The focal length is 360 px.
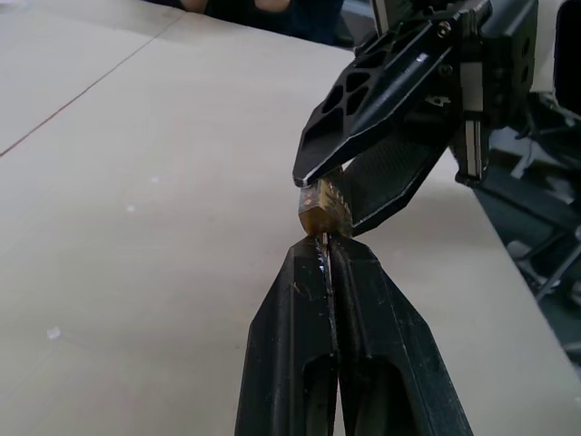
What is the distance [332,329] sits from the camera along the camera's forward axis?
0.210 feet

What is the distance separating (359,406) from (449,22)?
0.118 metres

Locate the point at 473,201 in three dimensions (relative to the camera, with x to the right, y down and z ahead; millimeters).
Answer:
(165, -16, 322)

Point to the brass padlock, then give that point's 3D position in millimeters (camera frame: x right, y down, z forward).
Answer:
(320, 209), at (8, -2, 92)

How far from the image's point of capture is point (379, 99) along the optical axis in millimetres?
103

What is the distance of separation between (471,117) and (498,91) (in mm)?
13

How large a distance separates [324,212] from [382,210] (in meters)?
0.034

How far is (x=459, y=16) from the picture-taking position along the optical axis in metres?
0.115

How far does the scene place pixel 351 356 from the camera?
6.1cm

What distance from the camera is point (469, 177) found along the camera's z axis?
152 millimetres

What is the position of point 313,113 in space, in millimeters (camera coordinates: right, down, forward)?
(8, -35, 119)

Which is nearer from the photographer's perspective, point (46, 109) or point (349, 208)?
point (349, 208)

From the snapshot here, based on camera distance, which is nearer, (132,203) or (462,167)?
(462,167)

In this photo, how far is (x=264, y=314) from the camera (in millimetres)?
68

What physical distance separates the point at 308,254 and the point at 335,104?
0.186 ft

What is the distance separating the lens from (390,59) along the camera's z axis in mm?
111

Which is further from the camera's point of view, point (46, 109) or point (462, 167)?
point (46, 109)

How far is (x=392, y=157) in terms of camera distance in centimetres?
13.6
